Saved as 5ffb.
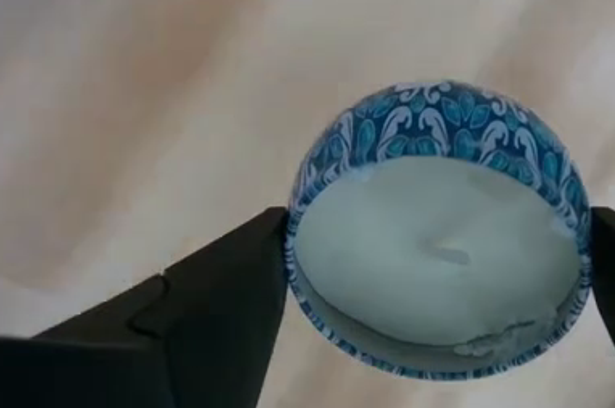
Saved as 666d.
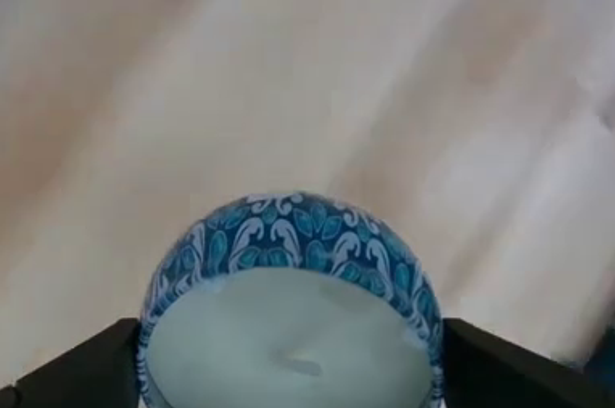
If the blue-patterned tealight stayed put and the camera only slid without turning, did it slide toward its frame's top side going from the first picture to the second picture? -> Yes.
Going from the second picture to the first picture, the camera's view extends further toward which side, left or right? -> Left.
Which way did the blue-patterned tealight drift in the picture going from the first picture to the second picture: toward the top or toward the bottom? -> Toward the bottom.
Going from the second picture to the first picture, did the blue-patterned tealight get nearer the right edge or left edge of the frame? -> Right edge.
